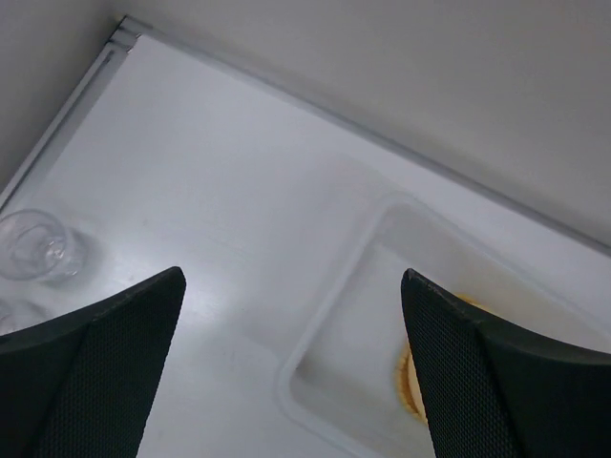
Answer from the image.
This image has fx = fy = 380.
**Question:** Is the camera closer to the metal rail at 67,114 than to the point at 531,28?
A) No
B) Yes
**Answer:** A)

